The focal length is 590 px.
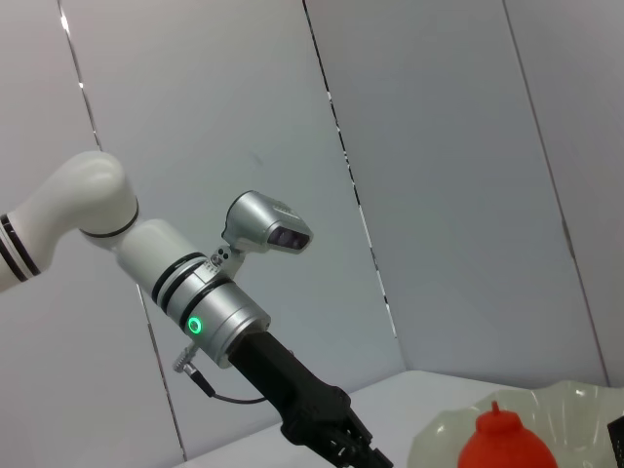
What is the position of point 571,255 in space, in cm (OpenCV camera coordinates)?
(30.8, 2.5, 72.4)

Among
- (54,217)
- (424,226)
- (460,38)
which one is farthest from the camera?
(424,226)

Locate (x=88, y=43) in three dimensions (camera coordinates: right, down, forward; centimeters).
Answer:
(-35.2, -29.4, 91.2)

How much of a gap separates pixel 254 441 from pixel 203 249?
30.6 centimetres

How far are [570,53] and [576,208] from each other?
17.7 cm

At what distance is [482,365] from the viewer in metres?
0.893

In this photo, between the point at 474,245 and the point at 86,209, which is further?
the point at 474,245

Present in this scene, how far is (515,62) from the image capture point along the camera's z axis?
0.731 m

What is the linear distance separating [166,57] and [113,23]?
90mm

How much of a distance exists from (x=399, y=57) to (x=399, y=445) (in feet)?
1.829

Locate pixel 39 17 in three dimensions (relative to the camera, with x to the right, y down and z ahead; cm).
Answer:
(-41.7, -32.6, 89.0)

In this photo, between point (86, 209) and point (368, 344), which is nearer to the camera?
point (86, 209)

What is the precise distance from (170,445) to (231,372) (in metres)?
0.138

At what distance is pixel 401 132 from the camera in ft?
3.066

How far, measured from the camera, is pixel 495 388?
2.754 feet

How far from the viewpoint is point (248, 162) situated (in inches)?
39.03

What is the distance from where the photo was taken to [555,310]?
761mm

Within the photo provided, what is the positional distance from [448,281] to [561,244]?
21.9 cm

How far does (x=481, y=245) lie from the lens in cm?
84.3

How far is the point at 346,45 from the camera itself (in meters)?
1.006

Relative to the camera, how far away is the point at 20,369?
83.4 cm

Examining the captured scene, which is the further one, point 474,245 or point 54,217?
point 474,245

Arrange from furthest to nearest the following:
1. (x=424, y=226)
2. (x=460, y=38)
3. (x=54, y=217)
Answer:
(x=424, y=226)
(x=460, y=38)
(x=54, y=217)
